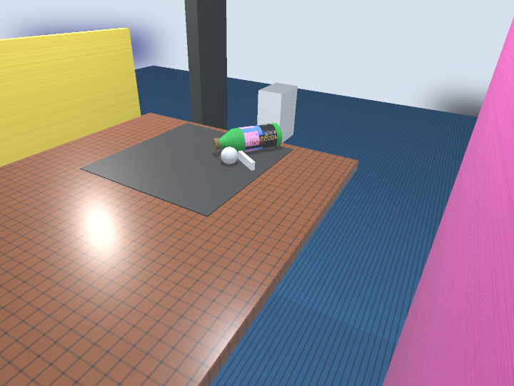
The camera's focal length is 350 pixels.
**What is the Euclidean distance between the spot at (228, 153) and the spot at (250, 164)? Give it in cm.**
approximately 6.2 centimetres

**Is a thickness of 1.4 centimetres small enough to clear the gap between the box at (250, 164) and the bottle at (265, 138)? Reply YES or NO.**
NO

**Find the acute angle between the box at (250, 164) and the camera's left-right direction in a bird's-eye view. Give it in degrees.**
approximately 62°

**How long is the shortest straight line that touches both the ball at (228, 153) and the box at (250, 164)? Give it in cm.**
approximately 0.9 centimetres

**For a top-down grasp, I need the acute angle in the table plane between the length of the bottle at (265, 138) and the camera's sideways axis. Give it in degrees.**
approximately 26°

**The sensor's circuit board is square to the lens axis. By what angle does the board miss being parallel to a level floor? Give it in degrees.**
approximately 60°

